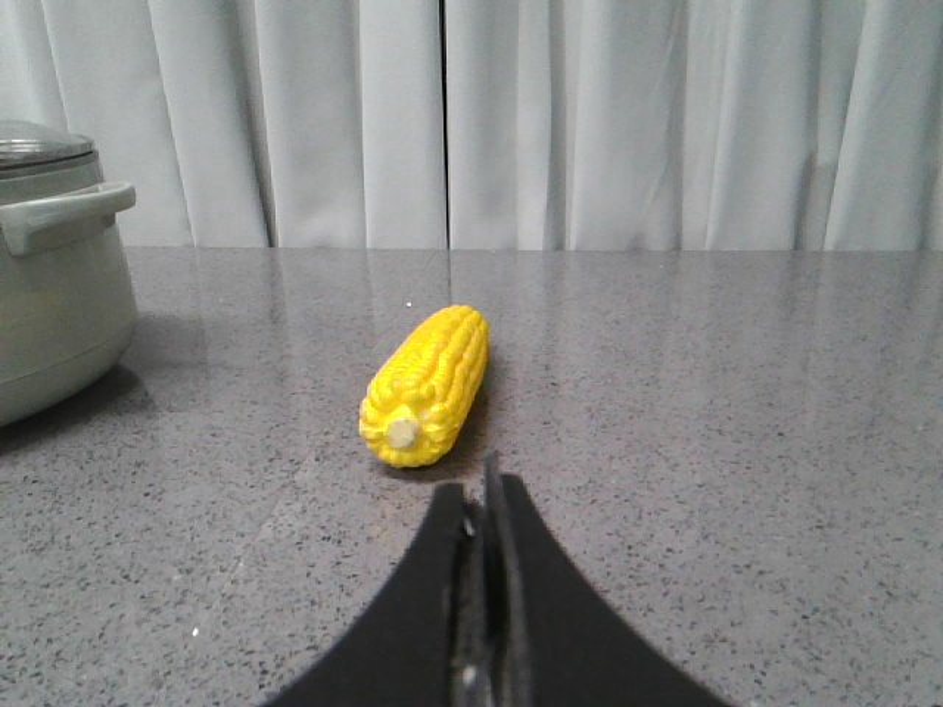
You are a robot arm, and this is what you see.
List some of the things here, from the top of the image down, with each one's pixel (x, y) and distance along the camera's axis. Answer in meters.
white curtain: [514, 124], 0.734 m
gray pot with lid: [68, 311], 0.386 m
yellow corn cob: [413, 411], 0.323 m

